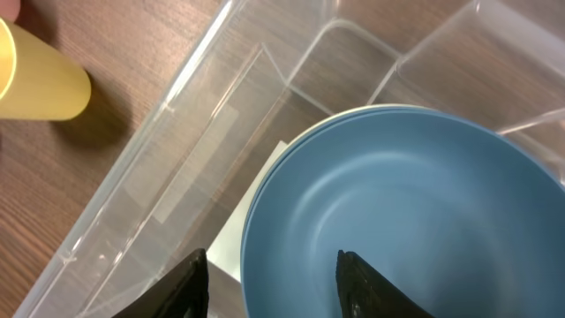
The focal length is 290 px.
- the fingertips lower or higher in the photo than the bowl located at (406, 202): lower
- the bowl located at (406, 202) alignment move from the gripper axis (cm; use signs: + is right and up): +9.7, -5.1
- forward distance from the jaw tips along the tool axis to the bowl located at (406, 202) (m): 0.115
